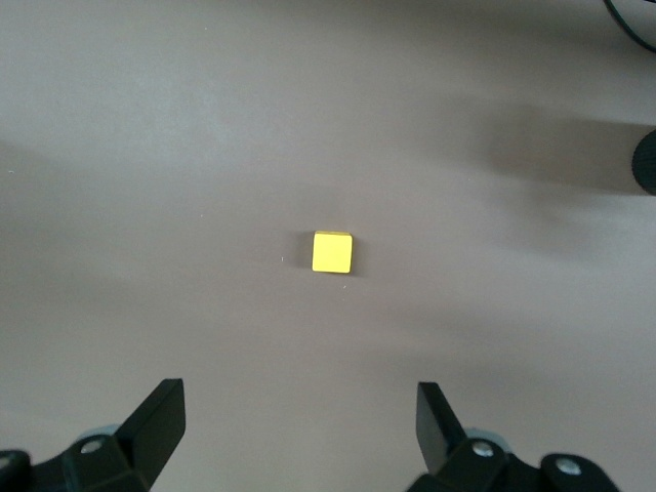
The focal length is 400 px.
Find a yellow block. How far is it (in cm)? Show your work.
Location: (333, 246)
Edge pixels: (331, 272), (333, 232)
Span in the image = √((333 - 331)² + (272 - 232)²) = 40 px
Actual span ≈ 5.2 cm
Distance from the camera = focal length · actual span / span in the image = 400 · 5.2 / 40 = 52.0 cm
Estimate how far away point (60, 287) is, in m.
0.580
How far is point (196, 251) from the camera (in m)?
0.572
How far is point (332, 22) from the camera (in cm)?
53.2
